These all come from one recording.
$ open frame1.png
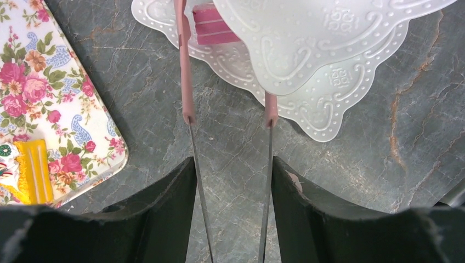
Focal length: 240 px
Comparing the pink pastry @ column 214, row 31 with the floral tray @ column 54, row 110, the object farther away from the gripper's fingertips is the floral tray.
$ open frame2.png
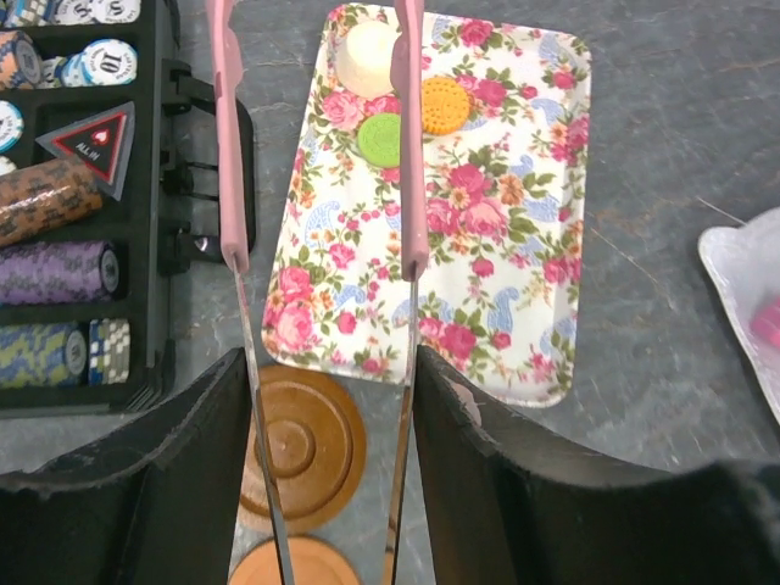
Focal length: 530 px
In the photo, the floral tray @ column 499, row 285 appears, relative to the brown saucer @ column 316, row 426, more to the right.
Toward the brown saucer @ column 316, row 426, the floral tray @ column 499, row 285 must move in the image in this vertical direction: down.
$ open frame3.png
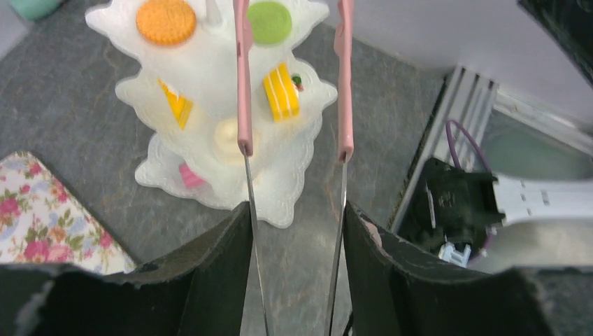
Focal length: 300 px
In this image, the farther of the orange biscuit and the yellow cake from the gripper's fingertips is the yellow cake.
